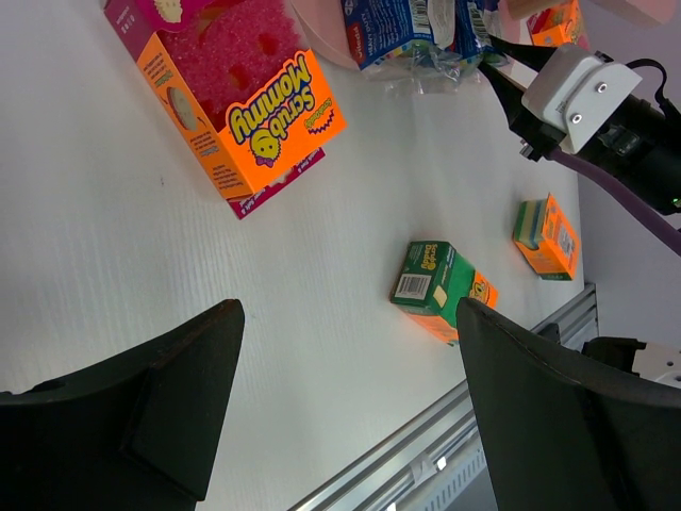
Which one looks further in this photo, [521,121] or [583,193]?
[583,193]

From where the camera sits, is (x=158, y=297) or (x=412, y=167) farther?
(x=412, y=167)

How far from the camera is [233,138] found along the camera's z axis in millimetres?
258

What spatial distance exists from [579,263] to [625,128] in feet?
1.853

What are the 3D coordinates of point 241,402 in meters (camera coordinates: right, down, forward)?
(-0.078, 0.109, 0.308)

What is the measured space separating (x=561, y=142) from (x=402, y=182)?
181 mm

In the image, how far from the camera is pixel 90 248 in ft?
0.791

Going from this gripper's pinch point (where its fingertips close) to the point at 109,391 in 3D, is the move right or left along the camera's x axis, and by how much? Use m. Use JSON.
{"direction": "left", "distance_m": 0.041}

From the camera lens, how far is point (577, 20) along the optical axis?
0.635m

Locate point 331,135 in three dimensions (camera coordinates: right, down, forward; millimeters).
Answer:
(-11, -90, 311)

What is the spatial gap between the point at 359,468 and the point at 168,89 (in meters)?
0.356

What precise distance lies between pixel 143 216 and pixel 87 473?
22.2 cm

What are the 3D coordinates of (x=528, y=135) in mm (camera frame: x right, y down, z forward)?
(134, -89, 304)

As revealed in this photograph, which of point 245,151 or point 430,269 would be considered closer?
point 245,151

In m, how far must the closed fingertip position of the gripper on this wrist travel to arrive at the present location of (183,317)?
0.172

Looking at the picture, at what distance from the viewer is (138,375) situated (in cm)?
8.1

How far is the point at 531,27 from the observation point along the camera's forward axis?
62.4 centimetres

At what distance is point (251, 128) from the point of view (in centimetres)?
26.6

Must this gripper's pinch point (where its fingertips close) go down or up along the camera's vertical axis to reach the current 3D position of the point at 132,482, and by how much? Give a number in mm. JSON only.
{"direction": "down", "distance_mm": 23}

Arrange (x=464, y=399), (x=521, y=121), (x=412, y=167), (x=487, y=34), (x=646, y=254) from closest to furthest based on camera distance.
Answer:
(x=521, y=121) < (x=487, y=34) < (x=412, y=167) < (x=464, y=399) < (x=646, y=254)

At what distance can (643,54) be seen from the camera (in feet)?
2.242

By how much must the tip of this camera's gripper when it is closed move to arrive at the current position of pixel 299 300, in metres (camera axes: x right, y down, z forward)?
(-0.039, 0.017, 0.194)

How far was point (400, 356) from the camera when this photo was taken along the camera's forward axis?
43.0 centimetres

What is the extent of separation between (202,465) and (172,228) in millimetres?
194

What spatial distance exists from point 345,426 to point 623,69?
339mm

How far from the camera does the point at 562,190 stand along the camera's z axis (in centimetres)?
71.4

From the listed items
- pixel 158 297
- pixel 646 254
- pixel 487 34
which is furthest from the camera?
pixel 646 254
